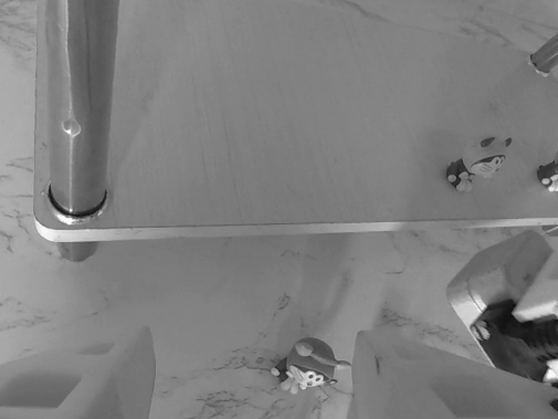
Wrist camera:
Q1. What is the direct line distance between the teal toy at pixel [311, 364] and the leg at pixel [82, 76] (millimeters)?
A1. 192 mm.

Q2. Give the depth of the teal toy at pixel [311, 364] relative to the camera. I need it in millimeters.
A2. 247 mm.

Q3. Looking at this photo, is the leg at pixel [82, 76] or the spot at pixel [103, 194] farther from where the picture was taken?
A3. The spot at pixel [103, 194].

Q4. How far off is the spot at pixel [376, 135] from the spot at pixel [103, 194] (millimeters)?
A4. 200 mm.

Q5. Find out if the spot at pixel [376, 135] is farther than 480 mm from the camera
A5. Nope.

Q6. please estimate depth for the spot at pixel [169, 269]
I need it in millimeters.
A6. 281 mm.

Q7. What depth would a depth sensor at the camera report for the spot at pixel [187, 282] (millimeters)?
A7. 281 mm.

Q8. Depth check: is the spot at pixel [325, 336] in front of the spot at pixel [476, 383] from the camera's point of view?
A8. Nope.

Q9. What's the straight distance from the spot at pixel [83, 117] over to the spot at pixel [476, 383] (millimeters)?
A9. 138 mm.

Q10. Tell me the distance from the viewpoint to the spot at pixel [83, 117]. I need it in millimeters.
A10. 146 mm.

